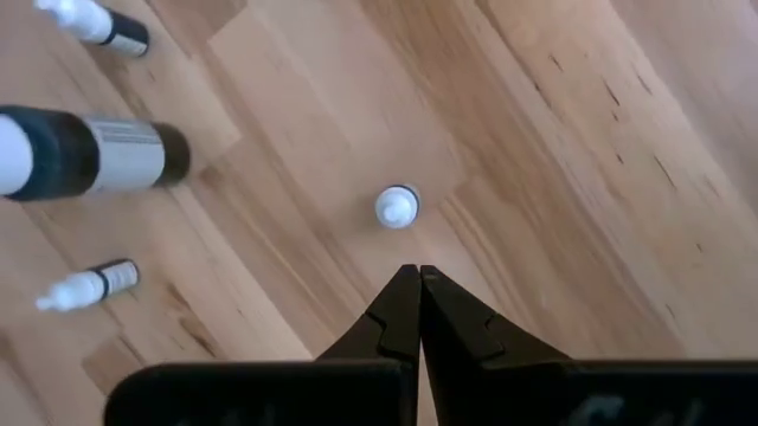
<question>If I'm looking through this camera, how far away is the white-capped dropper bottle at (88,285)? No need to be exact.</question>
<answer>19 centimeters from the camera.</answer>
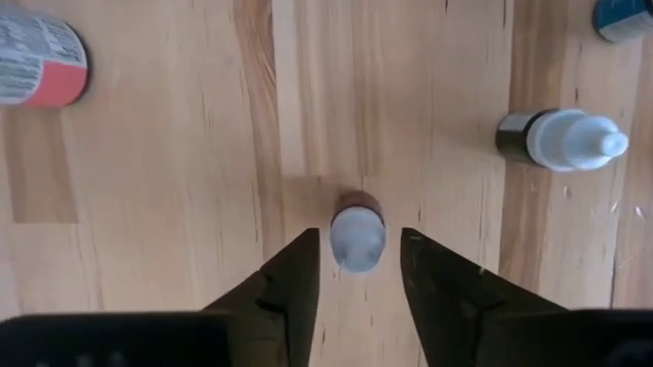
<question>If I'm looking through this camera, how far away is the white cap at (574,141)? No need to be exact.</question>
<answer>9 centimeters from the camera.</answer>
